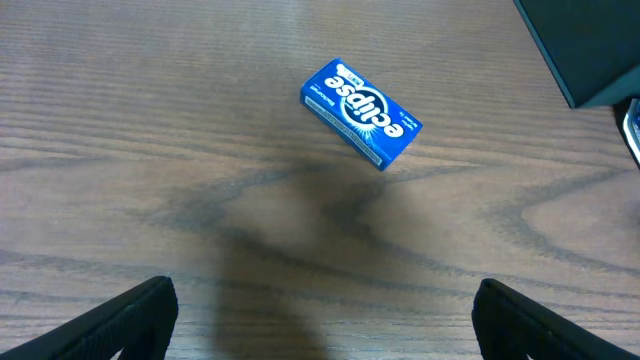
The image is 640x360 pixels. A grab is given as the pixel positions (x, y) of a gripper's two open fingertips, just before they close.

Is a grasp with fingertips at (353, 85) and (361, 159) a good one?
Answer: No

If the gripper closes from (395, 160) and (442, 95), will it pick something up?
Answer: No

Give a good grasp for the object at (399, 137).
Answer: [[321, 148], [378, 86]]

